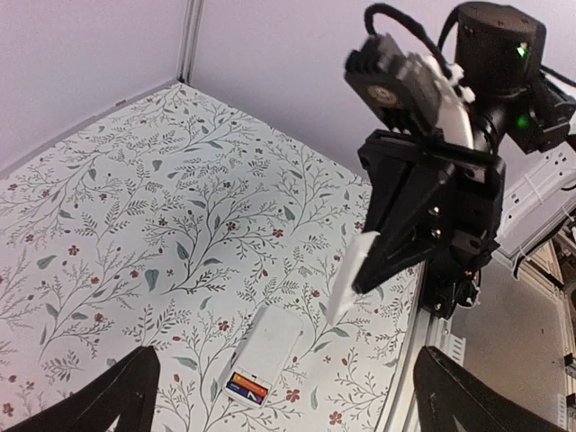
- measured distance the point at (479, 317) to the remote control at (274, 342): 42 cm.
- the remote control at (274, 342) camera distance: 35 cm.
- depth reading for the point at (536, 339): 49 cm.
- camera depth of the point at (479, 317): 49 cm.
